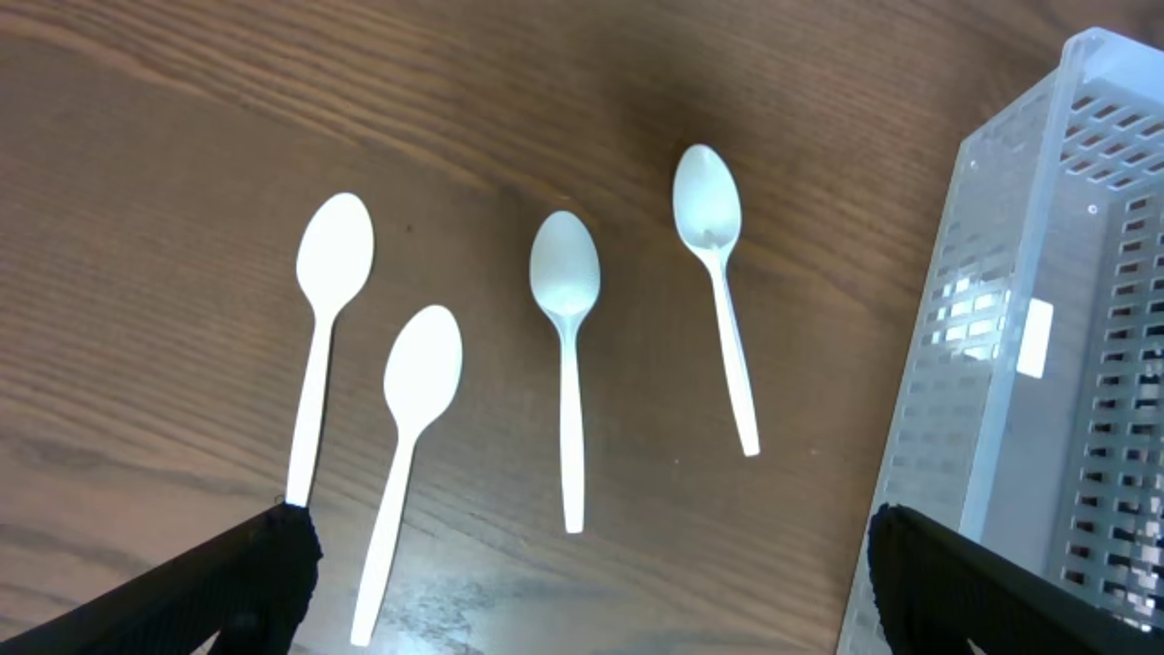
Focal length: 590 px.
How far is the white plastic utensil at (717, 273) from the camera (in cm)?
32.0
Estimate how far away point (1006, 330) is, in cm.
24.8
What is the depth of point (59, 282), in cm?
29.5
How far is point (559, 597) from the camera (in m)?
0.296
